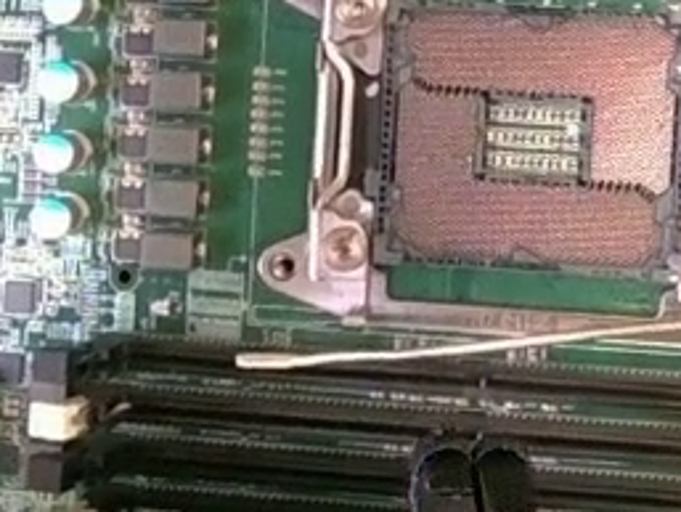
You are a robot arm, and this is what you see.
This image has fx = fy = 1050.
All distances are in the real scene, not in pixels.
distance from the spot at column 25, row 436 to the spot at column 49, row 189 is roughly 0.050 meters
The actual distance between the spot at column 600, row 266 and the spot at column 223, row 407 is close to 0.078 meters.
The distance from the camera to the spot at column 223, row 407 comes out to 0.208 meters.
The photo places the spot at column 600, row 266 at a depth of 0.197 meters.
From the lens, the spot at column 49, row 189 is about 0.212 meters away.
